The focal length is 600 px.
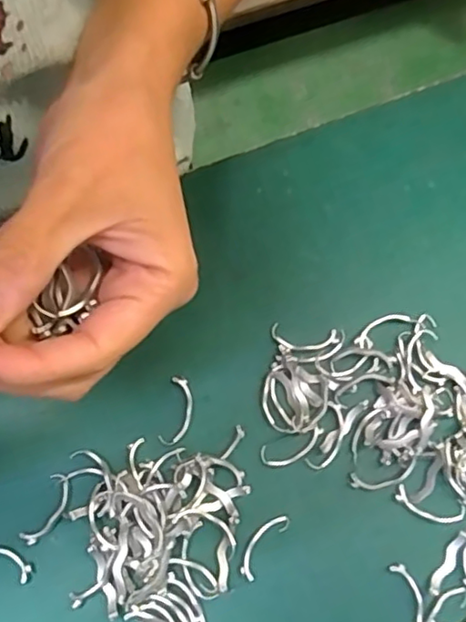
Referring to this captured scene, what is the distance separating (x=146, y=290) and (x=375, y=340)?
157 millimetres

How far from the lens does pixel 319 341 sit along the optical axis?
312 millimetres

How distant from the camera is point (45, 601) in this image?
10.80 inches

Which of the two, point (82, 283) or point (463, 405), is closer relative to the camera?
point (82, 283)

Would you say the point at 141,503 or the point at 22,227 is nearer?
the point at 22,227

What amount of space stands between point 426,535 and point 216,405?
0.383ft

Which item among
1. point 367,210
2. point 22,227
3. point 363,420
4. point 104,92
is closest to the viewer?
point 22,227

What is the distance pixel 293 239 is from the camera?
0.330m

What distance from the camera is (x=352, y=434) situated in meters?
0.300

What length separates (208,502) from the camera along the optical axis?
0.948 feet

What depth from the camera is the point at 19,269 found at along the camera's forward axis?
0.171m

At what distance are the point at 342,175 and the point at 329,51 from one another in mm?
1009

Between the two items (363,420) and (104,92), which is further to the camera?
(363,420)

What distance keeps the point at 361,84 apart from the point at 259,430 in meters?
1.077

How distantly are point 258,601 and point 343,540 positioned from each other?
0.048m

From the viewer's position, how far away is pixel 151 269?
0.646 ft

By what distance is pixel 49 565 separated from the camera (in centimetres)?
28.0

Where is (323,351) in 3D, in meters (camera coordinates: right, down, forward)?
(0.046, 0.021, 0.309)

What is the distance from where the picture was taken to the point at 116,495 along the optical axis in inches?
11.13

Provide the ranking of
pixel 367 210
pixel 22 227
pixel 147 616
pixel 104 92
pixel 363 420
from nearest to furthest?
pixel 22 227 < pixel 104 92 < pixel 147 616 < pixel 363 420 < pixel 367 210

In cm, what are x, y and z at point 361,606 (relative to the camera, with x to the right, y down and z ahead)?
(5.9, 13.5, 27.8)

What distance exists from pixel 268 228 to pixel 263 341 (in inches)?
2.53

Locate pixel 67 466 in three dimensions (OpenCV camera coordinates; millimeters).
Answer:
(-80, 75, 292)
